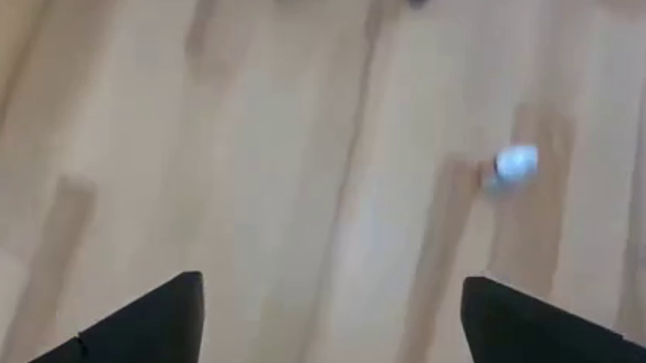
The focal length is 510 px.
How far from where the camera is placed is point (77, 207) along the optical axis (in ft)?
0.94

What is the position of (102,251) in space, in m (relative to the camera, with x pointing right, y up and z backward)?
(-0.128, -0.040, -0.284)

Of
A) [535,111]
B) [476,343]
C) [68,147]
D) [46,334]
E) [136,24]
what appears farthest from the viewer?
[535,111]

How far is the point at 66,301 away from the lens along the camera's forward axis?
0.900 ft

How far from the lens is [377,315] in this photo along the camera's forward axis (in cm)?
30.1

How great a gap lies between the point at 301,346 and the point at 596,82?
268 millimetres

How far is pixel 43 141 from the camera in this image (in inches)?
11.55

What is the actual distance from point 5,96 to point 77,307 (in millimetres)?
136

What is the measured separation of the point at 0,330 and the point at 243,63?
21.2 cm

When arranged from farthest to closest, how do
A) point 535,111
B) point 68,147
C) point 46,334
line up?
point 535,111, point 68,147, point 46,334

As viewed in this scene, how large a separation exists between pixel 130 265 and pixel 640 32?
380 mm

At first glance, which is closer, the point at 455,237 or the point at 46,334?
the point at 46,334

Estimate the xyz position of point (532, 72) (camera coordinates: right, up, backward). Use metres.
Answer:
(0.141, 0.073, -0.355)

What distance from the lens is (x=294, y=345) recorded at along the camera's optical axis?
0.29 meters

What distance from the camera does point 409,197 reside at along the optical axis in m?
0.32

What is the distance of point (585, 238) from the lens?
33.3 cm

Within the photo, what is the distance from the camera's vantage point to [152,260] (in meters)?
0.29

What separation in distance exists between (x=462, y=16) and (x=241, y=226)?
0.681 ft

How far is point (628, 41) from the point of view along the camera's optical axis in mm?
373

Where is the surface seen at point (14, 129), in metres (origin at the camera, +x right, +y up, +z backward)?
(-0.185, 0.032, -0.292)

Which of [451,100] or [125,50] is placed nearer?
[125,50]

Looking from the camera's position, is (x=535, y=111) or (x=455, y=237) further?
(x=535, y=111)

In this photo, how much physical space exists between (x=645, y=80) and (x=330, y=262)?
0.840 feet
